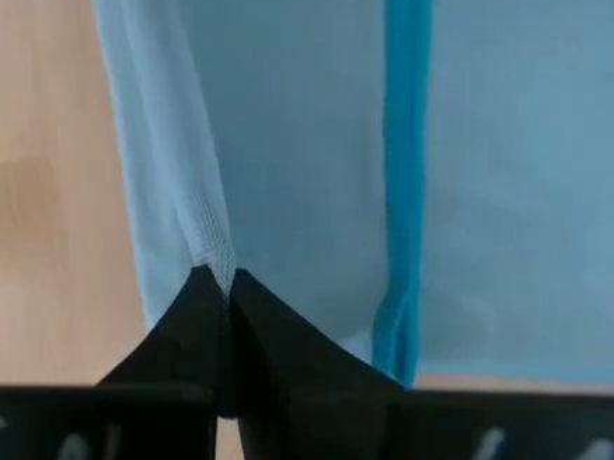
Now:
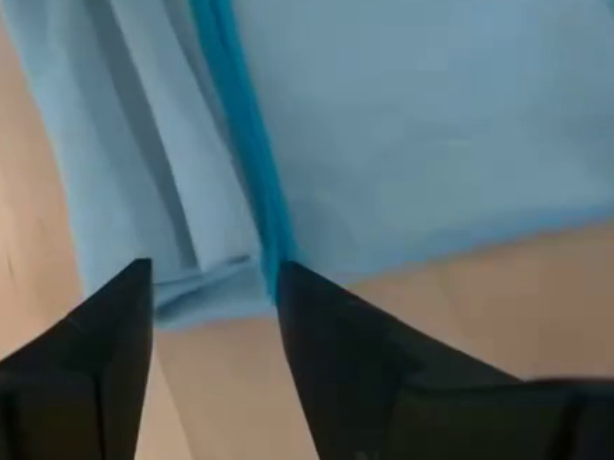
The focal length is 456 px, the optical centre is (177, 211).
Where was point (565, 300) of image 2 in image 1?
out of view
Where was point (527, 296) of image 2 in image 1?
out of view
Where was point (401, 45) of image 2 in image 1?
out of view
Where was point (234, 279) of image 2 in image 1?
moved
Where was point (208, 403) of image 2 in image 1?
hidden
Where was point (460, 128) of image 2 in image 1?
out of view
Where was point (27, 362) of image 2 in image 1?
on the gripper
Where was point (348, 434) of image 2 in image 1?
on the gripper
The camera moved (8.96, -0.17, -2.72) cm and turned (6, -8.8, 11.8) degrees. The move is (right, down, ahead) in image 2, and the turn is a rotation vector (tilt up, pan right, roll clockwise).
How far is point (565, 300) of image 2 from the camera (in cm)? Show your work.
Match in image 1: out of view, so can't triangulate
Estimated depth ≈ 10.5 cm
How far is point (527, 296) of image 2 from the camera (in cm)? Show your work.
Match in image 1: out of view, so can't triangulate
Estimated depth ≈ 10.8 cm
